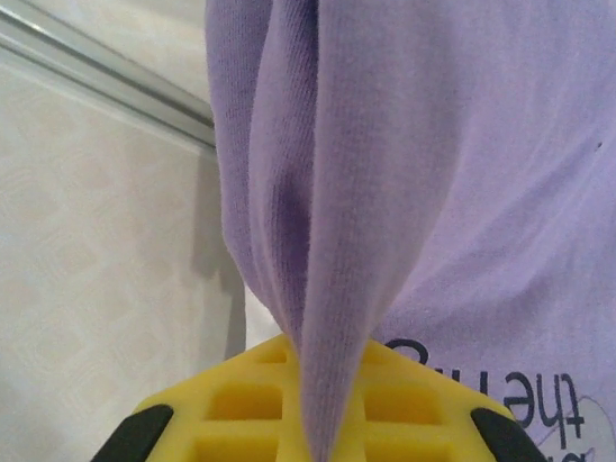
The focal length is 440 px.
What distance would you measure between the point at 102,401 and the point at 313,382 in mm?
355

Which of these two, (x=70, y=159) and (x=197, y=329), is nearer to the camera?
(x=70, y=159)

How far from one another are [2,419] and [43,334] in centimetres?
5.8

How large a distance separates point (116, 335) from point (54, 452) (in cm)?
9.0

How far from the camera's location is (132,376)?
0.376 meters

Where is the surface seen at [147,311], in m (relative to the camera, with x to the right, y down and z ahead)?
(-0.141, 0.071, 0.392)

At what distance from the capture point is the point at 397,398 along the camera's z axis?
0.072 metres

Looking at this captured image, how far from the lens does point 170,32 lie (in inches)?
11.90

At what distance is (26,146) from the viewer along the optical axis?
31.6 cm

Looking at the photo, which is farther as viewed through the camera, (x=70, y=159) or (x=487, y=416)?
(x=70, y=159)

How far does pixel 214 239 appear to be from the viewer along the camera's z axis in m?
0.458

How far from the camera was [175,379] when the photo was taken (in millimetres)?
411

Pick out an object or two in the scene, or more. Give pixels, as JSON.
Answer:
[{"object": "lettered lavender shirt", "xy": [464, 181]}]

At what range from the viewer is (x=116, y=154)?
37.2 centimetres

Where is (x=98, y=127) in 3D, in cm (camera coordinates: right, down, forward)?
(-17.1, -8.5, 36.0)

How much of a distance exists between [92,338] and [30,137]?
159mm

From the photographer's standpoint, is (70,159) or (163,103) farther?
(163,103)

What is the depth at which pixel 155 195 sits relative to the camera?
0.403 m
